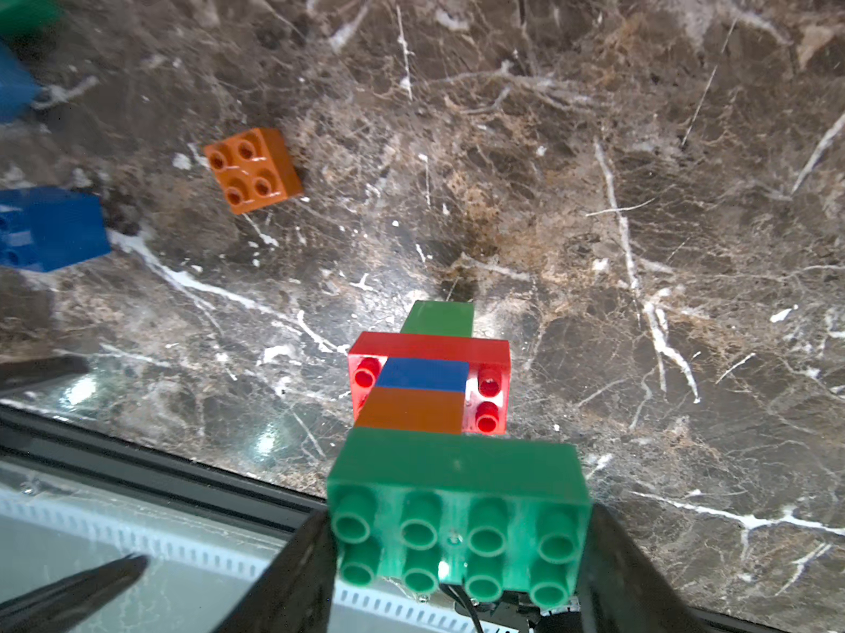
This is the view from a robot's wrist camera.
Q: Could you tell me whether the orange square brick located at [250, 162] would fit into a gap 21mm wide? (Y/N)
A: N
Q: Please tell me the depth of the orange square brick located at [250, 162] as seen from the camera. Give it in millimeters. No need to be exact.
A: around 175mm
